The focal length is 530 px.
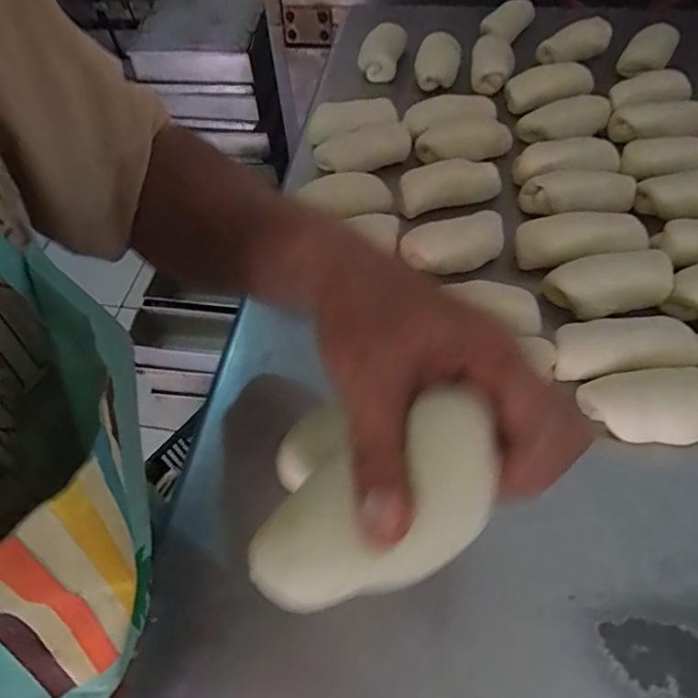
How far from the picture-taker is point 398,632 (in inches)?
14.19

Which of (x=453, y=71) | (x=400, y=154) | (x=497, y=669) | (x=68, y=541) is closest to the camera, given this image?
(x=68, y=541)

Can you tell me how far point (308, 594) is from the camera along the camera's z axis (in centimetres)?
21.8

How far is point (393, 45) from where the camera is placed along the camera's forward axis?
0.789 meters

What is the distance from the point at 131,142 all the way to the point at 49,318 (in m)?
0.147

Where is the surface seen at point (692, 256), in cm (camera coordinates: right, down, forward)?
(34.2, -9.2, 52.7)

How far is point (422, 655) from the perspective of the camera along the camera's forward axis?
13.89 inches

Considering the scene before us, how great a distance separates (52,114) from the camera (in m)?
0.263

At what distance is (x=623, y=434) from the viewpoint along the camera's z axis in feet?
1.424

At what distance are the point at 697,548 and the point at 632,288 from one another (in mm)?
227

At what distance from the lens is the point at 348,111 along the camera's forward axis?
71.8 centimetres

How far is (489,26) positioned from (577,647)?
0.811m

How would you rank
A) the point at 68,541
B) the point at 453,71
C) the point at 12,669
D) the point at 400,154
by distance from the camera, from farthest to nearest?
the point at 453,71 > the point at 400,154 > the point at 12,669 > the point at 68,541

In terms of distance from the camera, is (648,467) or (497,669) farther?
(648,467)

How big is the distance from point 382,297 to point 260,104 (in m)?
1.728

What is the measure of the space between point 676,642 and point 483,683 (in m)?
0.131

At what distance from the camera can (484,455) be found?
188 millimetres

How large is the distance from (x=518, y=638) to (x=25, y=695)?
283 mm

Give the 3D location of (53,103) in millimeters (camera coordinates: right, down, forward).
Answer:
(-146, -121, 261)

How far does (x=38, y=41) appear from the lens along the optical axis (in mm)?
246

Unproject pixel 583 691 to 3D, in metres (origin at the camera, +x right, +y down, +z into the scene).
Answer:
(0.147, 0.215, 0.333)

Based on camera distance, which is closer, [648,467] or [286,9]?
[648,467]
